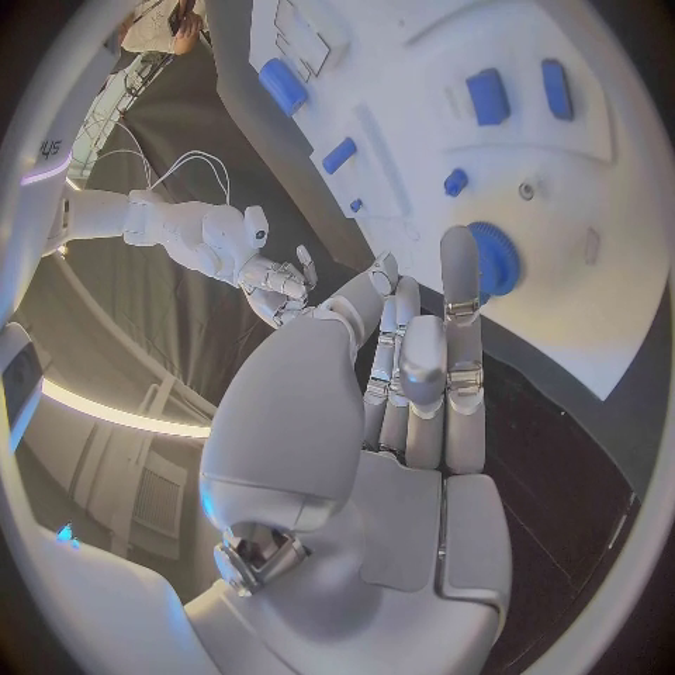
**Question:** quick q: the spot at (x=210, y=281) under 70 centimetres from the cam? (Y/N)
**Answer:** N.

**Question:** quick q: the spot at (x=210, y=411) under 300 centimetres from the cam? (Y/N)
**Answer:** Y.

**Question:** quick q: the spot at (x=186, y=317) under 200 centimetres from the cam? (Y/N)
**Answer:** Y.

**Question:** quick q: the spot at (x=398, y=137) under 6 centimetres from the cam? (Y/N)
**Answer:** N.

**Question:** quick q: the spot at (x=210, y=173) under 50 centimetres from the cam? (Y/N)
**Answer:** N.

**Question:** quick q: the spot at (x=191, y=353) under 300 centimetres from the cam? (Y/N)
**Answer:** Y.

